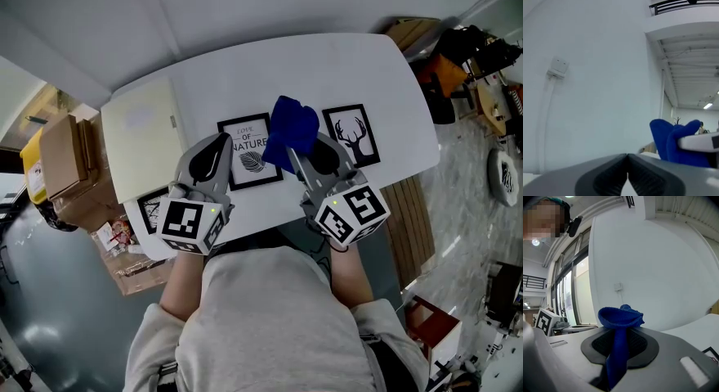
### I need the actual distance from the spot at pixel (689, 155) to the spot at pixel (651, 96), not the on-screen one. Measure in centimeters.
Around 140.8 centimeters.

### Looking at this photo, what's the depth of the cloth at (671, 141)? Measure in centimeters.
It's roughly 13.3 centimeters from the lens.

### In this photo, does the spot at pixel (688, 63) lie less than 300 centimeters from the point the shot was taken from? Write 1 for yes and 0 for no.
1

### Find the distance between the spot at pixel (645, 30) and the camera. Measure in centimeters.
I'd say 126.6 centimeters.

